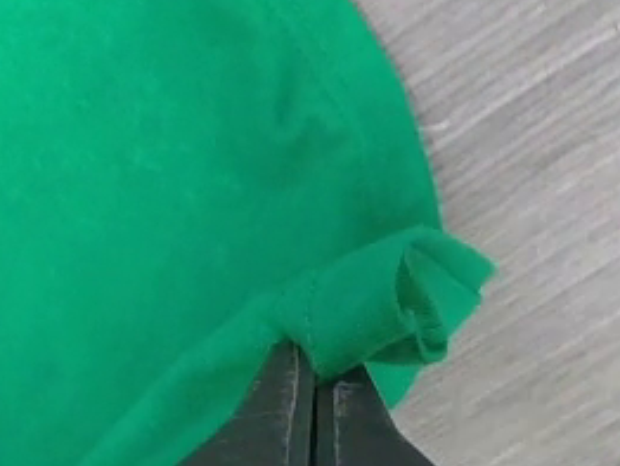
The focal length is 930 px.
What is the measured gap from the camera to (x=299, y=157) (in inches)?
10.37

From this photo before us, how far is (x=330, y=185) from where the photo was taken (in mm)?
261

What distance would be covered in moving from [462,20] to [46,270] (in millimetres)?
144

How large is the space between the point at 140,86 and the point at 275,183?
0.050 metres

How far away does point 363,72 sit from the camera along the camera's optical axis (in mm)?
257

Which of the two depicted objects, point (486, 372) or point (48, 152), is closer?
point (486, 372)

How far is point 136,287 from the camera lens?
278mm

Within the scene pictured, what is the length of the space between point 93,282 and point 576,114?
148 mm

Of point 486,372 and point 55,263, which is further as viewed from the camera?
point 55,263

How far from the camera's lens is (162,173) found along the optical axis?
27.5 centimetres

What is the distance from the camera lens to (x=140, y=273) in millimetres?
278

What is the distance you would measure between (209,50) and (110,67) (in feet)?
0.104

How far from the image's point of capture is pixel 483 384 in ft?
0.838

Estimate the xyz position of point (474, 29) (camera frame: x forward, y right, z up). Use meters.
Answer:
(0.253, 0.045, 0.055)

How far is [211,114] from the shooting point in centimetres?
27.0

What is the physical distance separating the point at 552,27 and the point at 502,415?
10.6cm

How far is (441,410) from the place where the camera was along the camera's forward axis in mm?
258

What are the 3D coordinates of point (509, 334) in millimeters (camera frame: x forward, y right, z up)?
(253, 55, -28)

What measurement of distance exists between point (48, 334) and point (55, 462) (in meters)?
0.040

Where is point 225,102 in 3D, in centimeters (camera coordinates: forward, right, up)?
(26.9, -2.4, 3.7)
